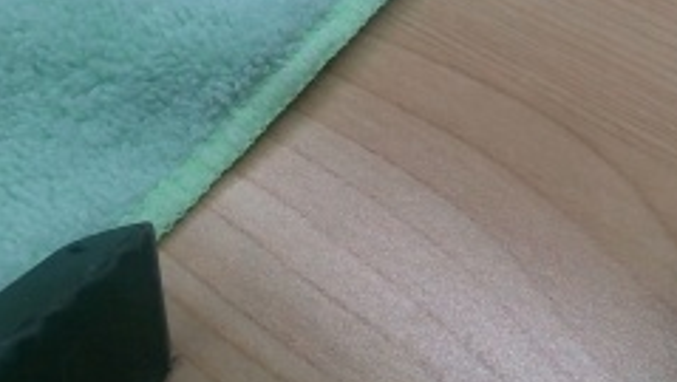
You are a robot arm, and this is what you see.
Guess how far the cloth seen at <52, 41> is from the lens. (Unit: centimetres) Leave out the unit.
11.2
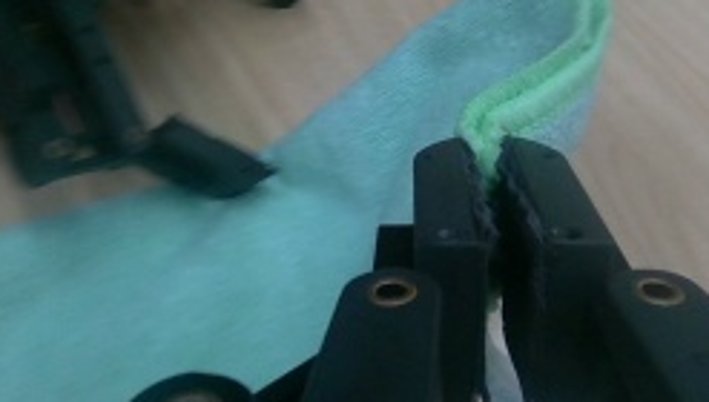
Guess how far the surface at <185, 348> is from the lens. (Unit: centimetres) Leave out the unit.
20.5
